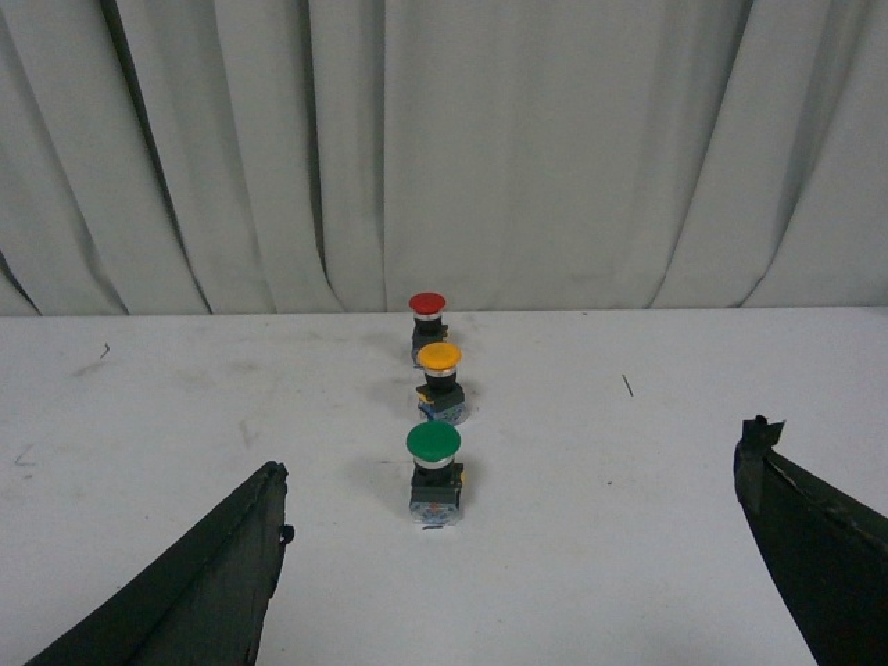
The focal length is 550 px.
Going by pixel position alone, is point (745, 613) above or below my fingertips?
below
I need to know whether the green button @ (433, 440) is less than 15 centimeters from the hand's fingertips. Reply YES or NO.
NO
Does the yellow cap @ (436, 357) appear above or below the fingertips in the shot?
above
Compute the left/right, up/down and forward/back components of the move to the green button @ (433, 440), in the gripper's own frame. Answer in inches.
left by 0.6 inches, down by 7.2 inches and forward by 8.8 inches
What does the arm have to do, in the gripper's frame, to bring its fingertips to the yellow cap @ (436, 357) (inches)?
left by 0.6 inches, down by 7.3 inches and forward by 13.2 inches
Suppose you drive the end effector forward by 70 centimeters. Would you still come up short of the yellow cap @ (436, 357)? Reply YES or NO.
NO
